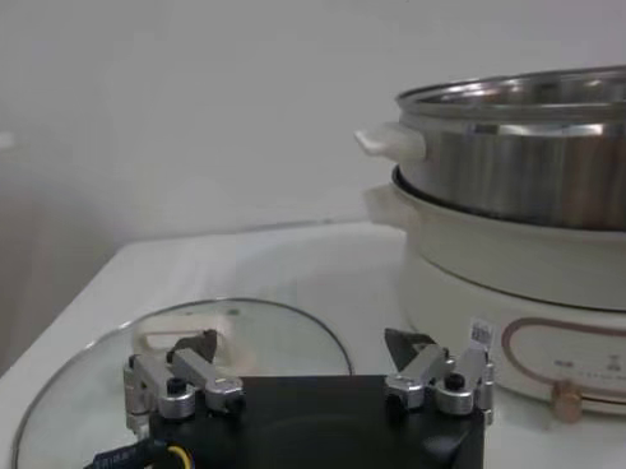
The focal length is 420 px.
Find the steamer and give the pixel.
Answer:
(557,166)

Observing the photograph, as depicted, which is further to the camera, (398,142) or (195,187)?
(195,187)

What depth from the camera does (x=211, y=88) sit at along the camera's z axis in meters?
0.628

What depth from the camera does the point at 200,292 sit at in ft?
1.732

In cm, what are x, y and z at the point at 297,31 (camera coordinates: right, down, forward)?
(-2.3, -29.3, 60.5)

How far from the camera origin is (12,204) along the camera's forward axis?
0.681m

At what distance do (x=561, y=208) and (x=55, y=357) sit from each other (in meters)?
0.475

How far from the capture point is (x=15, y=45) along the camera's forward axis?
1.937ft

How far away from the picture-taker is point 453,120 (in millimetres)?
288

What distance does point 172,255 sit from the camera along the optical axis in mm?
642

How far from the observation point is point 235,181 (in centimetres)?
68.5

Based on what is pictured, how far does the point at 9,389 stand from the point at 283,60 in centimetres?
53.4

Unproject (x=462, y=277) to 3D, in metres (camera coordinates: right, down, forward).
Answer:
(0.113, 0.033, 0.330)

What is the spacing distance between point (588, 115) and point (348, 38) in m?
0.446

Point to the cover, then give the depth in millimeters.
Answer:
[253, 334], 432 millimeters

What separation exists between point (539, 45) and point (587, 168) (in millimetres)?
484

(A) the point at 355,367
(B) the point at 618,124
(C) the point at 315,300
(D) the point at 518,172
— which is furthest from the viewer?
(C) the point at 315,300

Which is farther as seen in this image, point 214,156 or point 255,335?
point 214,156

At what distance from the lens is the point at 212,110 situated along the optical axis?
2.102 ft
